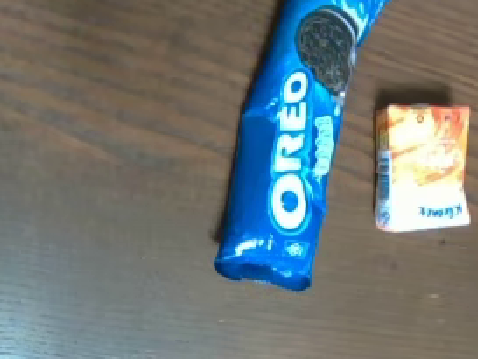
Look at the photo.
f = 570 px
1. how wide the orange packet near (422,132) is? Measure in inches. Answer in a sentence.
The orange packet near (422,132) is approximately 2.0 in in width.
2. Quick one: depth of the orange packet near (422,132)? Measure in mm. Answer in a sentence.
Along the camera's viewing axis, the orange packet near (422,132) is 331 mm out.
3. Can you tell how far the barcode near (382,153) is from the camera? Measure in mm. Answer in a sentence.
The barcode near (382,153) sits 338 mm from the camera.
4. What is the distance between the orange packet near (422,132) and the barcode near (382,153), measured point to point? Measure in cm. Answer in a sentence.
Going straight from the orange packet near (422,132) to the barcode near (382,153) covers 2.6 cm.
